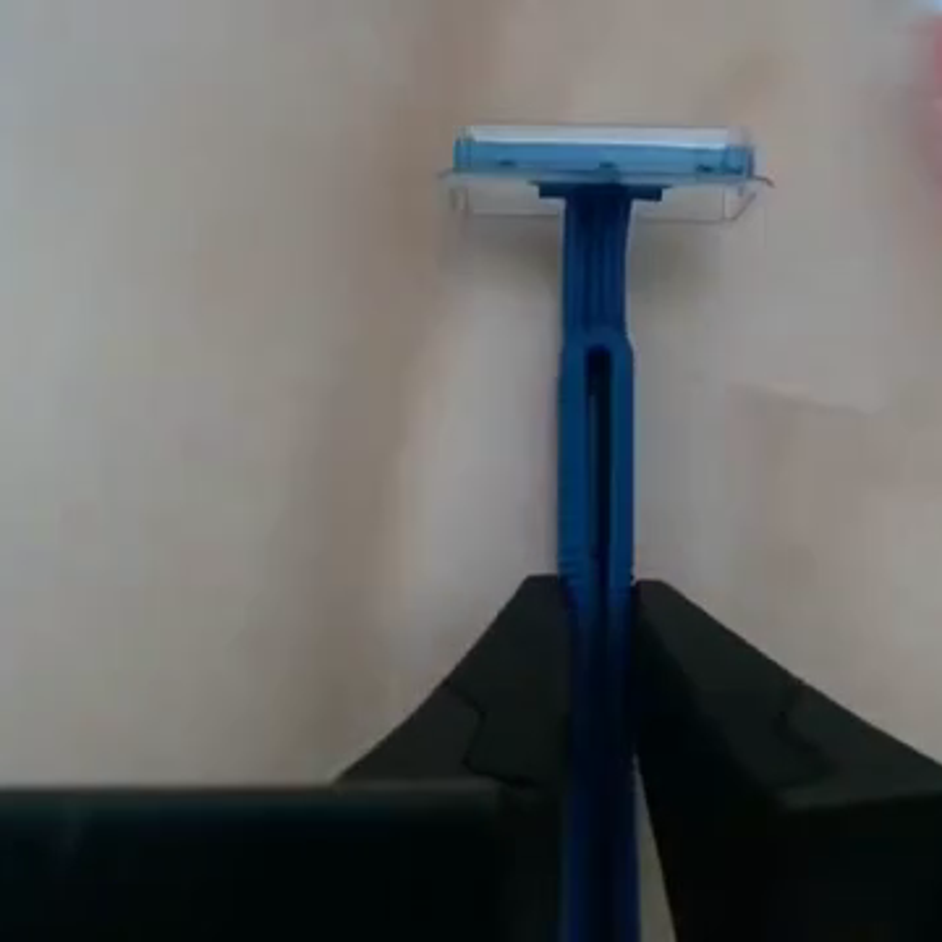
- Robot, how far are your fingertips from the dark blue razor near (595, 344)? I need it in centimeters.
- The fingertips are 4 centimeters from the dark blue razor near (595, 344).
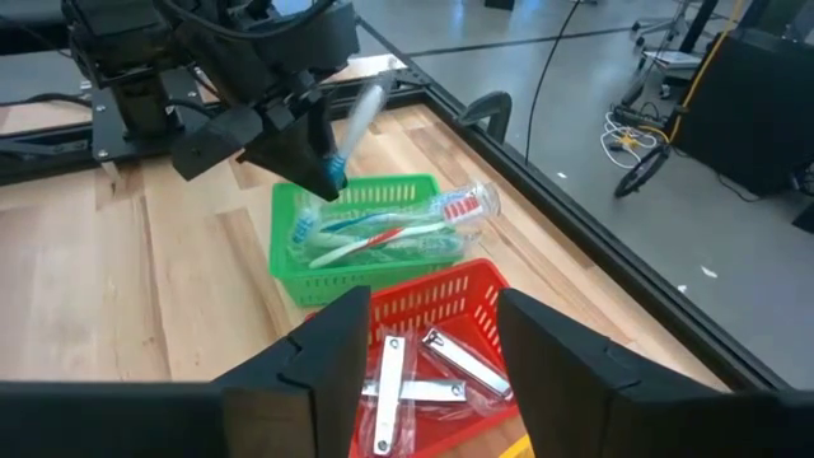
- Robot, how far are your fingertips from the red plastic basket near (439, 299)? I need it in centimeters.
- The fingertips are 22 centimeters from the red plastic basket near (439, 299).
